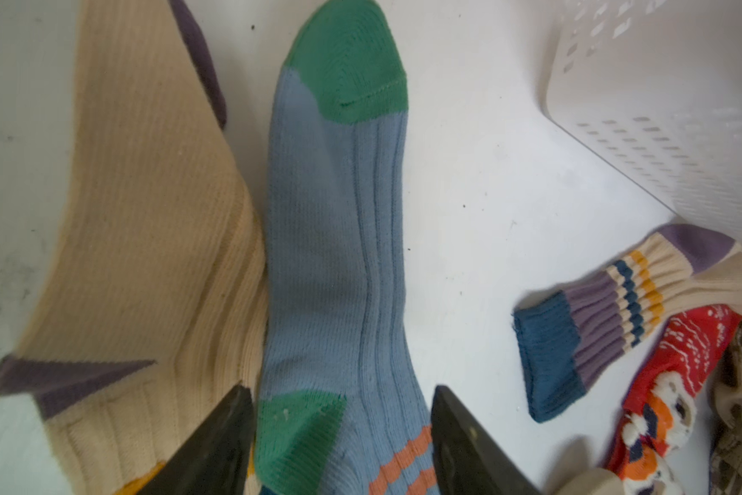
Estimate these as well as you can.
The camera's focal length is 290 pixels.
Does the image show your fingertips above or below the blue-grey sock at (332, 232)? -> Below.
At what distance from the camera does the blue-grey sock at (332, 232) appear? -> About 14.0 centimetres.
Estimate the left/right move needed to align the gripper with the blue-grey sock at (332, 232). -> Left 0.4 centimetres.
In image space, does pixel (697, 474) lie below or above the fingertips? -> Below.
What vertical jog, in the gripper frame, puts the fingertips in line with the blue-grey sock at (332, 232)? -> Up 2.7 centimetres.
